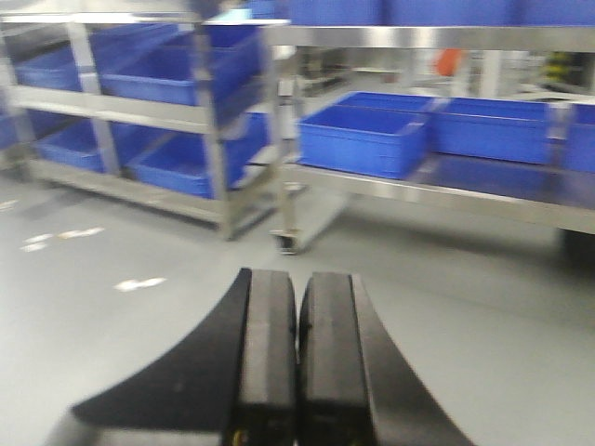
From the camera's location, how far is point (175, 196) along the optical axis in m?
1.996

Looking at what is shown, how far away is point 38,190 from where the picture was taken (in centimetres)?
255.2

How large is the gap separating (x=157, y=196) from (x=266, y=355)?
2.042m

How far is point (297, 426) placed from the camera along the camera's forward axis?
0.079 m

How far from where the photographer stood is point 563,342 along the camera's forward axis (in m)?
1.324

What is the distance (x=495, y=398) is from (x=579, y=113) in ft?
3.464

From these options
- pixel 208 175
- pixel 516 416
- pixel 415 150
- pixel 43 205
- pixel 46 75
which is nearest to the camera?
pixel 516 416

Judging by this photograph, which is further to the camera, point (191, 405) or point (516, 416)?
point (516, 416)

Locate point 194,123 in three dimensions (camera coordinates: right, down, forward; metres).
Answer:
(-0.353, -0.305, 1.750)

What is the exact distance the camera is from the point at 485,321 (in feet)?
4.663

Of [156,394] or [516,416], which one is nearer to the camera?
[156,394]

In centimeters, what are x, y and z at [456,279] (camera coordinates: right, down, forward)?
(59.1, 26.6, 162.7)

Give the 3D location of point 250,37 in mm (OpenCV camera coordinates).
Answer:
(-156, -691, 1927)

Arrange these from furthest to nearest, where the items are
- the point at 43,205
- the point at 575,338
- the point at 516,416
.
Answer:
the point at 43,205
the point at 575,338
the point at 516,416

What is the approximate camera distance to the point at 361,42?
132.2 cm

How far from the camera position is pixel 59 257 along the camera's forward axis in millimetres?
1897

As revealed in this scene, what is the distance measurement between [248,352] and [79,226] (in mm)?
2276

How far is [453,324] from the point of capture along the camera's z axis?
4.642ft

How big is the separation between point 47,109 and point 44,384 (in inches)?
54.08

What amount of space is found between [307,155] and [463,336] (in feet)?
2.571

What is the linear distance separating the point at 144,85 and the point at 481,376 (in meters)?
1.515

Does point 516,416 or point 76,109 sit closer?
point 516,416

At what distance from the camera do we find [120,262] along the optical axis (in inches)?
72.60
